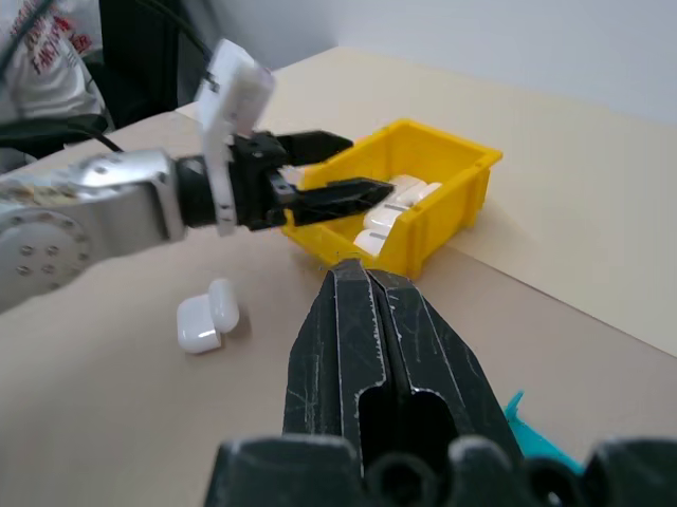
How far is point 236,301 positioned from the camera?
12.56 inches

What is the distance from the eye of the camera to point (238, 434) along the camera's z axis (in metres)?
0.270

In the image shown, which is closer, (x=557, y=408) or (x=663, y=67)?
(x=557, y=408)

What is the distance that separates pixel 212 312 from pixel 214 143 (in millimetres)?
128

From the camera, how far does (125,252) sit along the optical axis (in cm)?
26.3

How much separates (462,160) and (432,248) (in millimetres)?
102

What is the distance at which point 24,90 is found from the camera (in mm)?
1005

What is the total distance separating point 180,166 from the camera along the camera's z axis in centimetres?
26.8

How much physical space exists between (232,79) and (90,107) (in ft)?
3.649

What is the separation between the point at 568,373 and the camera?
0.288 meters

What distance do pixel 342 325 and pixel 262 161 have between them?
21.6cm

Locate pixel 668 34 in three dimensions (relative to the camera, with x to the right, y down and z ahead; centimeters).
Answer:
(40.5, -26.6, 49.8)

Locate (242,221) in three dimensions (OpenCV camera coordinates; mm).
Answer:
(-60, -22, 284)

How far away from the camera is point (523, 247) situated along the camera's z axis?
15.07 inches

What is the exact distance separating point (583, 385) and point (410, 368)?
0.922ft

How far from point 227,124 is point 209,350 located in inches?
6.65

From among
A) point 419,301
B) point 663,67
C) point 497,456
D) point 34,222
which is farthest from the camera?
point 663,67

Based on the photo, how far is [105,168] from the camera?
0.248 m

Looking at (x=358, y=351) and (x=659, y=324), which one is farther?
(x=659, y=324)

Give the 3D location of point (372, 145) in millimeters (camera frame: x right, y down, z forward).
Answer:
(39, -103, 395)

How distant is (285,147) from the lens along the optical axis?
0.314m

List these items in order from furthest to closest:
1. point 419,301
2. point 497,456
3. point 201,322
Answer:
point 201,322 > point 419,301 > point 497,456

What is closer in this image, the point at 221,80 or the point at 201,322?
the point at 221,80
